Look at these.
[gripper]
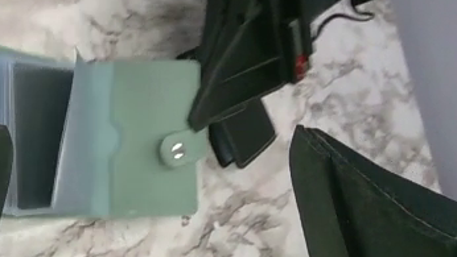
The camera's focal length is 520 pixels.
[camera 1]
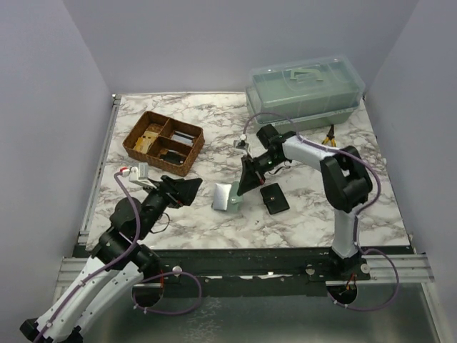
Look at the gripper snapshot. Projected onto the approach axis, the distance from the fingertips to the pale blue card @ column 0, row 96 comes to 110 mm.
